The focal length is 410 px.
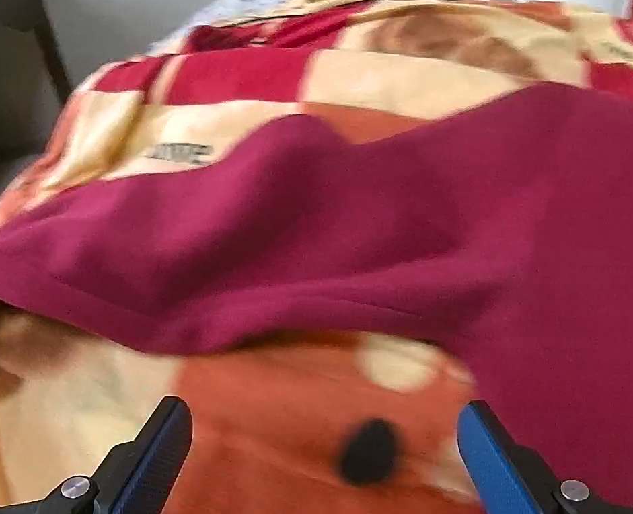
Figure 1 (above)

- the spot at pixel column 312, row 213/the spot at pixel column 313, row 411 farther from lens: spot at pixel column 312, row 213
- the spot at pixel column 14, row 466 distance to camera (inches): 5.1
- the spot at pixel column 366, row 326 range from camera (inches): 6.3
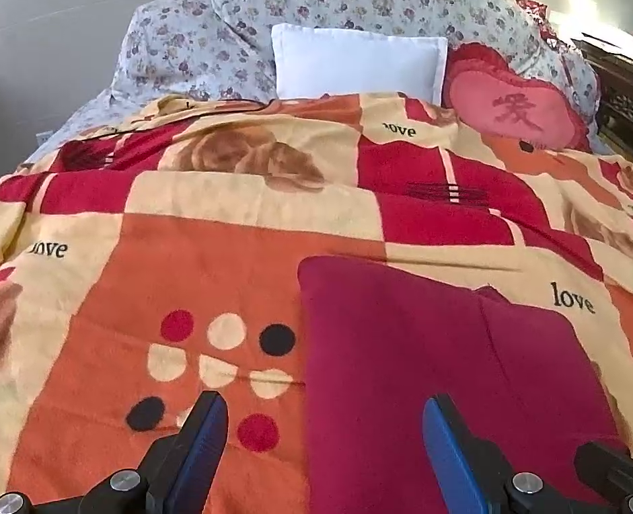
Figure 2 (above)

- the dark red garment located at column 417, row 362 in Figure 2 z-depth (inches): 9.0
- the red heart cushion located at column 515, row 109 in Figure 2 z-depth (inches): 34.1
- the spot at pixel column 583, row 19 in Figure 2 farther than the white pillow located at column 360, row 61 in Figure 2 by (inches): 11.2
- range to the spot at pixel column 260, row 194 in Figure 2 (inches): 15.9
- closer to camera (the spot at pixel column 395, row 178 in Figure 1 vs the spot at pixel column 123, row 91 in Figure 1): spot at pixel column 395, row 178 in Figure 1
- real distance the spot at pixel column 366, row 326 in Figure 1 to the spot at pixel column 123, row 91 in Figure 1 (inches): 11.1
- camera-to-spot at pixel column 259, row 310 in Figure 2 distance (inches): 13.3
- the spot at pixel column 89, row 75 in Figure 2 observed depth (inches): 46.4
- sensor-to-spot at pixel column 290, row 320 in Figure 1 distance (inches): 6.2
